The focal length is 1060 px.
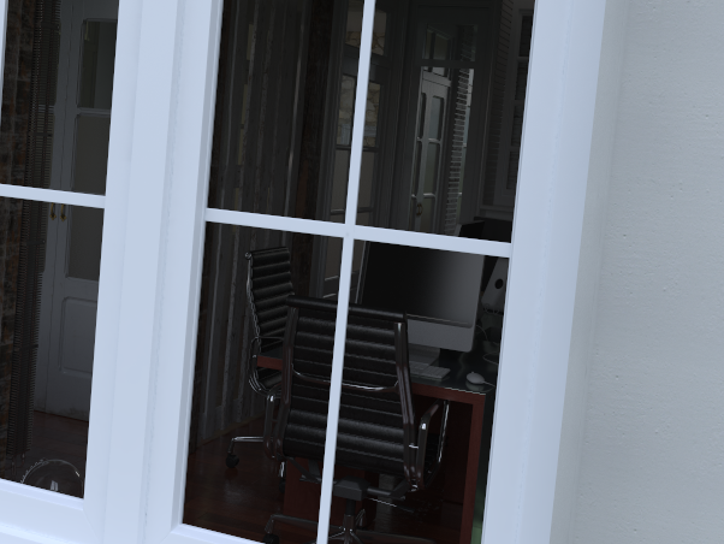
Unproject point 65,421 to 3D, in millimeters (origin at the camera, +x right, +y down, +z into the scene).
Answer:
(-1530, 772, 5465)

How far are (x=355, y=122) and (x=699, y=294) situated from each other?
1.97ft

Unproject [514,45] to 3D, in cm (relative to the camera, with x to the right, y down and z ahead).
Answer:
(108, -161, 754)

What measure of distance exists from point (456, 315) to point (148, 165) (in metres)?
2.39

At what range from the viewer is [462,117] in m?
9.10

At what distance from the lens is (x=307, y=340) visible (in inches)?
143

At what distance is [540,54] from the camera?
1.60m

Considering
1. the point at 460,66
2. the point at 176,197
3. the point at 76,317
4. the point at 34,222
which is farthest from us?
the point at 460,66

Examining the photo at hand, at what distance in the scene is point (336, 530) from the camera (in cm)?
391

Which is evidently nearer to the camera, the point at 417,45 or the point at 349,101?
the point at 349,101

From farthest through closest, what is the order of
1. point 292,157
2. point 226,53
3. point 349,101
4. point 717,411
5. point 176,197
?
point 349,101, point 292,157, point 226,53, point 176,197, point 717,411

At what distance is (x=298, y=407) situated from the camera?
376 centimetres

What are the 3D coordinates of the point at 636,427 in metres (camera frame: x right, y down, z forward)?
(0.43, 0.24, 1.72)

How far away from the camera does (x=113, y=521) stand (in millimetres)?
1909

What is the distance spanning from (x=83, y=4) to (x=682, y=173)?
430 cm

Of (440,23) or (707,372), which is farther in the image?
(440,23)

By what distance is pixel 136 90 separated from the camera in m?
1.82

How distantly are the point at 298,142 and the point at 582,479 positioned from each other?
174 inches

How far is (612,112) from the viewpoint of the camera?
5.34ft

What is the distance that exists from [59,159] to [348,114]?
200 centimetres

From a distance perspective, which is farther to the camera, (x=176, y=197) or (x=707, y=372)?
(x=176, y=197)

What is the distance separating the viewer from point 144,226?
1840 millimetres

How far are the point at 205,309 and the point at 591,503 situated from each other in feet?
11.5
